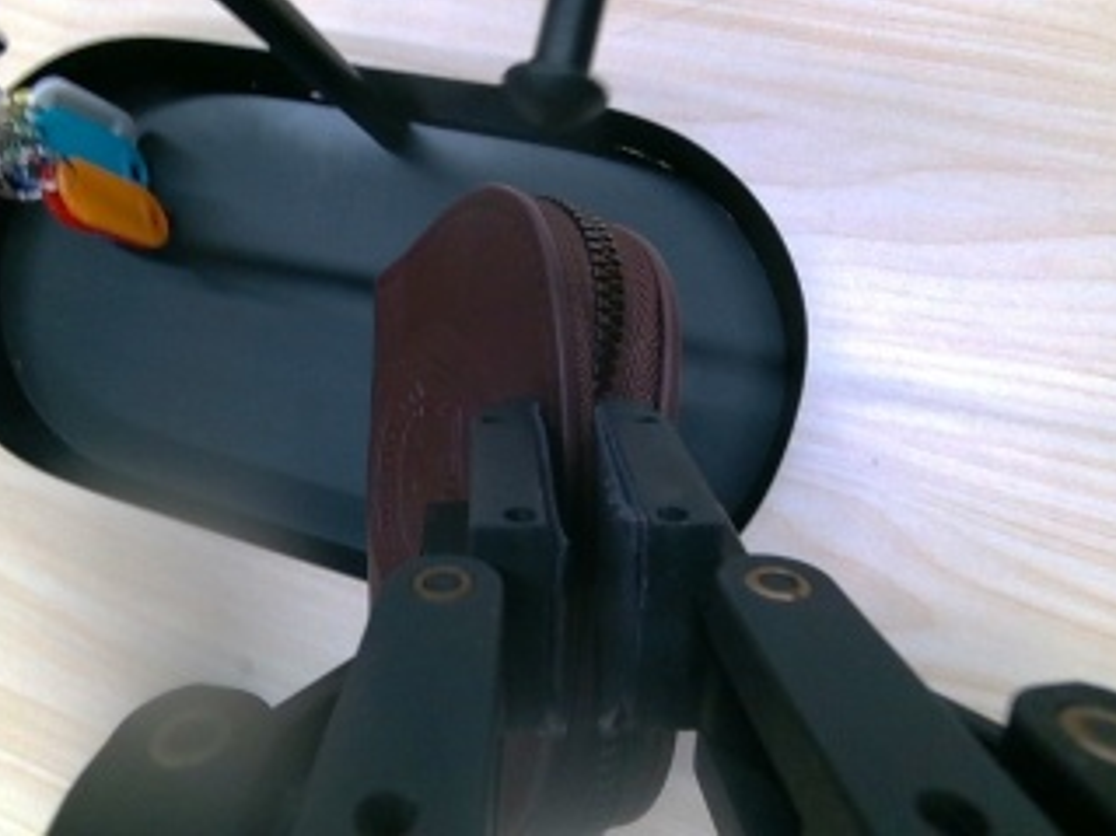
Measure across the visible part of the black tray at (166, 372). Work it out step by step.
Real size: about 16.1 cm
Edge pixels: (328, 564), (404, 76)
Apparent size = sqrt((404 - 328)^2 + (564 - 76)^2) = 494 px
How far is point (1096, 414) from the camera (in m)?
0.214
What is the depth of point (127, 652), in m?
0.277
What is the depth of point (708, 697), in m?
0.077
